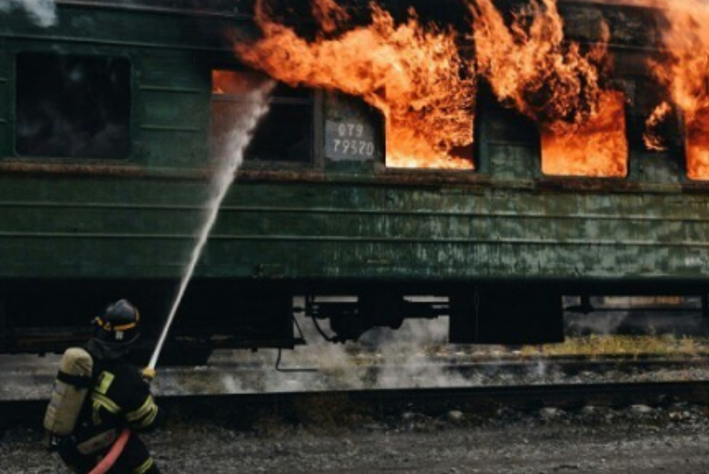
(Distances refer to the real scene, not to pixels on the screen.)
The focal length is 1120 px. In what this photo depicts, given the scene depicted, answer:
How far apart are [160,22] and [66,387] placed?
151 inches

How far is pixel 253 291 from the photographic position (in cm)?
953

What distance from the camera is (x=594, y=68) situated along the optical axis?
10.3 meters

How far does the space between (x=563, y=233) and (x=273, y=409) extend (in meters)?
2.98

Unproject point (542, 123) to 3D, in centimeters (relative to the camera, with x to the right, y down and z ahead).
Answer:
(167, -101, 999)

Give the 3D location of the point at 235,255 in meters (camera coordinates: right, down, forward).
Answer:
(-0.96, 0.14, 8.99)

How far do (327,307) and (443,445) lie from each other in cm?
219

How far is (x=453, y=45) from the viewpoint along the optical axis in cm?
980

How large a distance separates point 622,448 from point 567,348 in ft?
28.9

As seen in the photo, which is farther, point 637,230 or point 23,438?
point 637,230

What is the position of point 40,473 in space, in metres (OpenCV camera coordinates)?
(-1.96, 1.47, 6.98)

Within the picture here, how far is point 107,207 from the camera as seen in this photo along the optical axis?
28.4 feet

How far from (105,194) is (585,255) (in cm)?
424

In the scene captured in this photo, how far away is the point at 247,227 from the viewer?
29.6 ft

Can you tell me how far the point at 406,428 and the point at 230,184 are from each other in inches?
94.8

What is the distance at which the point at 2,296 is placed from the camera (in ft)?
28.6

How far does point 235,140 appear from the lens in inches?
359

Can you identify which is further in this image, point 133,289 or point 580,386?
point 580,386

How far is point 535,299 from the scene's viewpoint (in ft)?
34.7

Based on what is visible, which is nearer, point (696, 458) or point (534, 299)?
point (696, 458)

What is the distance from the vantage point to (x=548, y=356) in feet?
50.6
